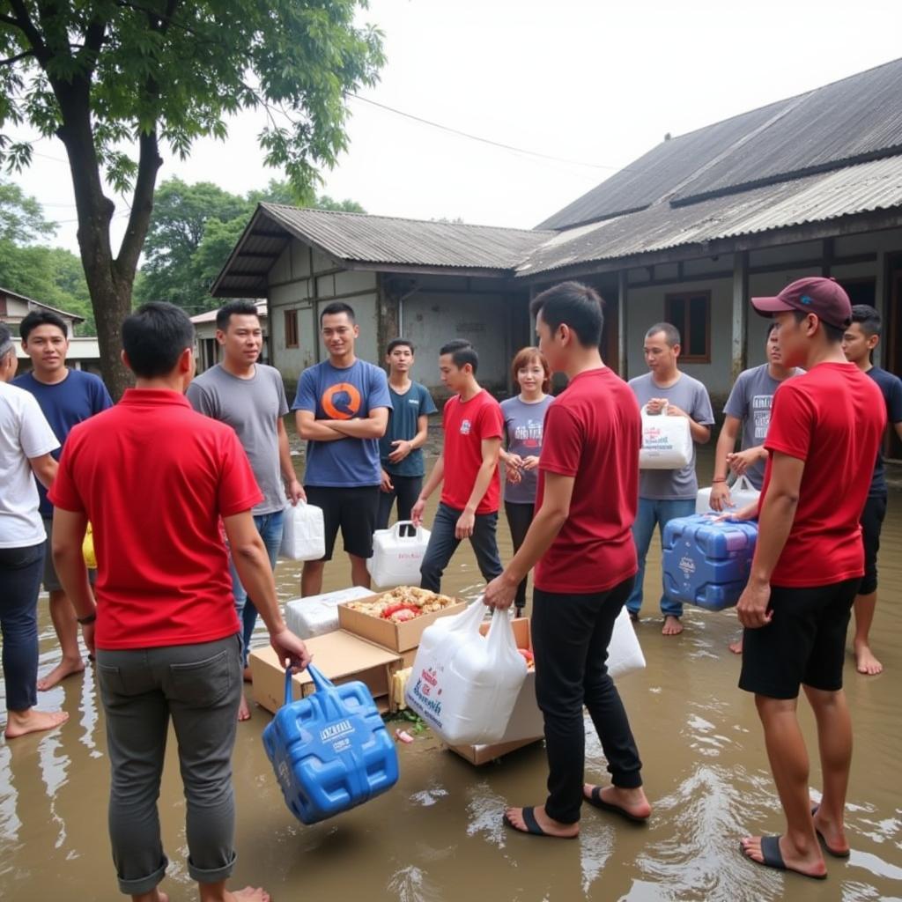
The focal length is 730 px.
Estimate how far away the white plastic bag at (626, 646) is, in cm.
280.5
